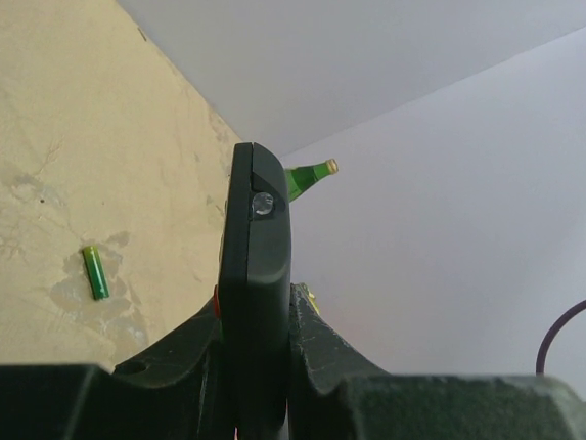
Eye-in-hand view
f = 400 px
Distance (pixel (98, 133), the remote control located at (260, 235)):
37.2cm.
point-to-point distance pixel (195, 222)–pixel (60, 238):
23.7cm.
less depth (pixel (98, 133) vs the remote control located at (260, 235)):
The remote control located at (260, 235).
pixel (60, 238) depth estimate:
29.4cm.
farther from viewpoint pixel (108, 263) vs pixel (443, 342):
Pixel (443, 342).
